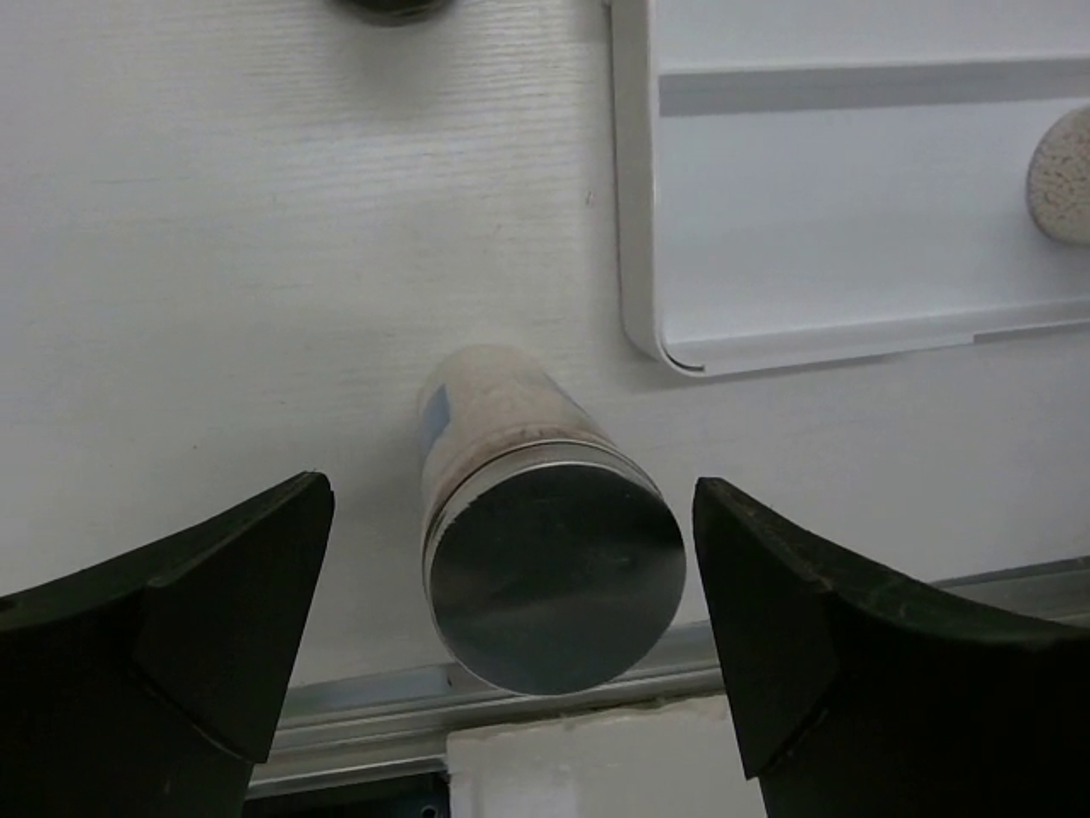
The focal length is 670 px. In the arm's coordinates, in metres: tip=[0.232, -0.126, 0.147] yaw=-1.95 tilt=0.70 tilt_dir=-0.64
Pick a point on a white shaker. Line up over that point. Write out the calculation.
White shaker: at (545, 588)
Where the gripper would land: (508, 490)
Gap right in the image ≈ 0.006 m
Gap up in the image ≈ -0.017 m
Image right, in the arm's axes = (cos(yaw), sin(yaw)) = (cos(-1.95), sin(-1.95)) = (-0.370, -0.929)
Image up, in the arm's axes = (-sin(yaw), cos(yaw)) = (0.929, -0.370)
Move = gap right × image right + gap up × image up = 0.006 × (-0.370, -0.929) + (-0.017) × (0.929, -0.370) = (-0.018, 0.001) m
New position = tip + move = (0.232, -0.126) + (-0.018, 0.001) = (0.214, -0.125) m
Distance to move = √((-0.018)² + 0.001²) = 0.018 m
Lined up before the move (within 0.02 m)? 0.018 < 0.02, so yes
